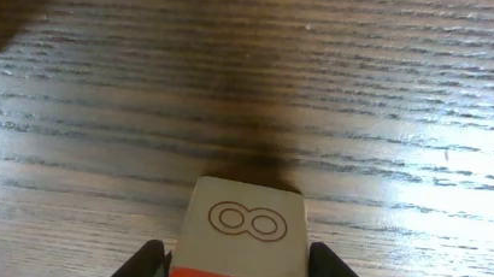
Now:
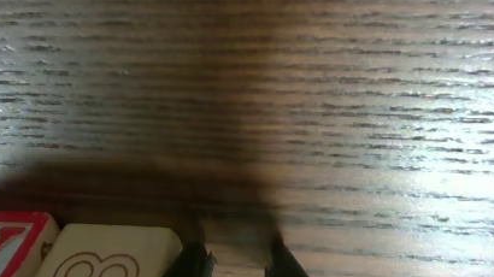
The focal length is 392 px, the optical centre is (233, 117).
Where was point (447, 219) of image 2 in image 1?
out of view
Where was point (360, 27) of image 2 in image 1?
out of view
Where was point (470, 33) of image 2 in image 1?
out of view
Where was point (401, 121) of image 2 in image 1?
out of view
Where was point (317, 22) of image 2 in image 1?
out of view
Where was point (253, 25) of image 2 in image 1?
out of view
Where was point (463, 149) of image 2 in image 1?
out of view
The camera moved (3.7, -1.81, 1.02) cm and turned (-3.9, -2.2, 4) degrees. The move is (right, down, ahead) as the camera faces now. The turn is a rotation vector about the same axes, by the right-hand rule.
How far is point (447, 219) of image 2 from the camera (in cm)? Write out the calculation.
Same point in image 1: out of view, so can't triangulate
Depth: about 8.4 cm
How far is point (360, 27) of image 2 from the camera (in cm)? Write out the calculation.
Same point in image 1: out of view, so can't triangulate
Depth: about 6.3 cm
